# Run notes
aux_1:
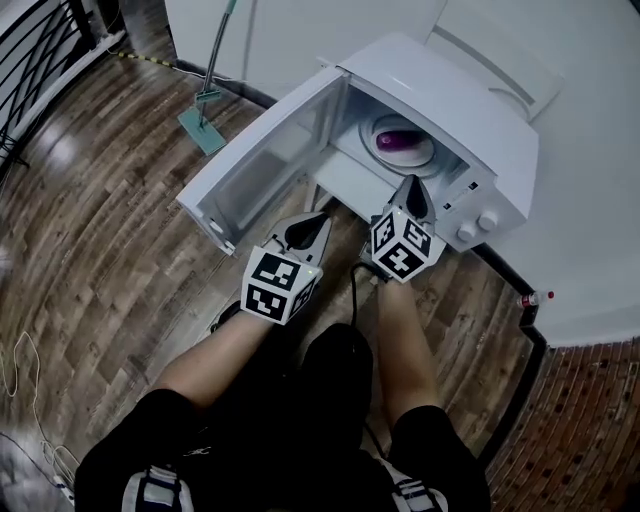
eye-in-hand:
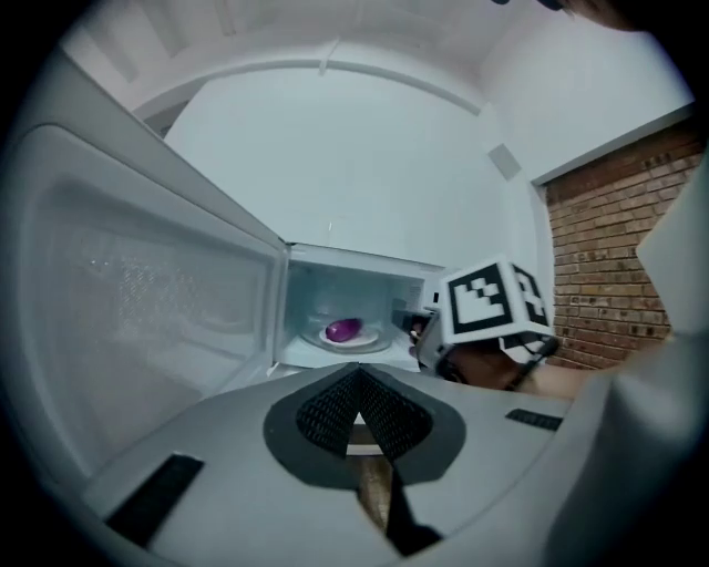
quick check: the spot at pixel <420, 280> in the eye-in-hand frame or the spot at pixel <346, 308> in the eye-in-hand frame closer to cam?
the spot at pixel <420, 280> in the eye-in-hand frame
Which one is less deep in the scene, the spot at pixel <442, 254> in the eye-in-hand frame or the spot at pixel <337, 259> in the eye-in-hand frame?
the spot at pixel <337, 259> in the eye-in-hand frame
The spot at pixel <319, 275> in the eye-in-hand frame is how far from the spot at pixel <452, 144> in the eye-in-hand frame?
106.5cm
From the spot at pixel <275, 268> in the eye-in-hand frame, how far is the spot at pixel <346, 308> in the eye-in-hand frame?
34.8cm
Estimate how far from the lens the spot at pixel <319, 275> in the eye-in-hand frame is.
56.7cm
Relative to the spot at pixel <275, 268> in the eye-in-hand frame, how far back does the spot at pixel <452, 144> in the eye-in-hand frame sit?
47.0cm
